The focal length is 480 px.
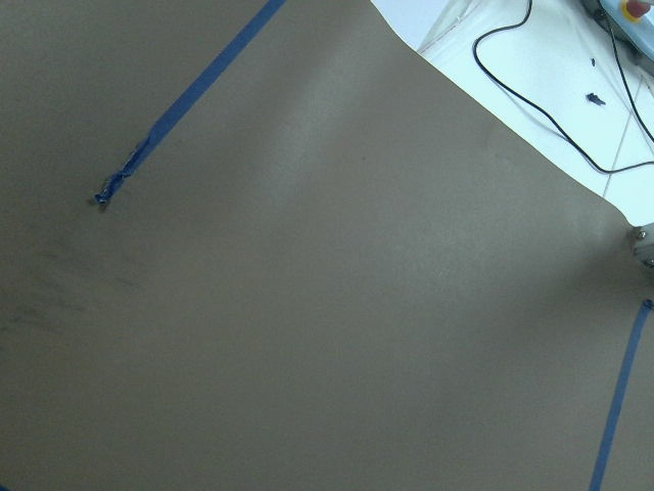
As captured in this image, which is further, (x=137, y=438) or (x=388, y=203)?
(x=388, y=203)

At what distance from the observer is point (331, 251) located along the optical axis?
12.85 inches

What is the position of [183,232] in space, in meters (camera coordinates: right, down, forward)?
(-0.089, -0.010, 0.295)

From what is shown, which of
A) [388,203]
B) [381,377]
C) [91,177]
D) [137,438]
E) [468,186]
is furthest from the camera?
[468,186]

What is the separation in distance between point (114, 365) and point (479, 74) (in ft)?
1.66

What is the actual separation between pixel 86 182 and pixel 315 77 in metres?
0.18

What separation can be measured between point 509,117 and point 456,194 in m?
0.25

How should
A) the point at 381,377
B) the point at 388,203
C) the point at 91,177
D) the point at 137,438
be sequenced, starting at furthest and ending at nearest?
the point at 388,203 → the point at 381,377 → the point at 91,177 → the point at 137,438

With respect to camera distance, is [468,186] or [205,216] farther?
[468,186]

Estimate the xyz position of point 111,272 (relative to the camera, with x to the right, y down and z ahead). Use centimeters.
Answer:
(-12.5, 1.4, 27.5)

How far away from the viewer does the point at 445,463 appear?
31.6 centimetres

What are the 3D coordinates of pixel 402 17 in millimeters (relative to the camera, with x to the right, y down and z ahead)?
(83, -258, 532)

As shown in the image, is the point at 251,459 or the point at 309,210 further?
the point at 309,210

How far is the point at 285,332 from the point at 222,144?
5.19 inches

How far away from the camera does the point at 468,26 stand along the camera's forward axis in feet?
1.90

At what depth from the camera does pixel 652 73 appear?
0.68 meters

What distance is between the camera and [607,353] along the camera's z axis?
1.273 feet

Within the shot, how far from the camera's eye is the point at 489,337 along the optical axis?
1.159 ft

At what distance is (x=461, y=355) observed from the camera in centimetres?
34.1

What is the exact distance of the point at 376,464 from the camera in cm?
29.9

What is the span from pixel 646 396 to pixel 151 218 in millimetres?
409

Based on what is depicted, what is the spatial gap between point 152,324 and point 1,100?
0.16m

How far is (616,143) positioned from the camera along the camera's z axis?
0.62 metres
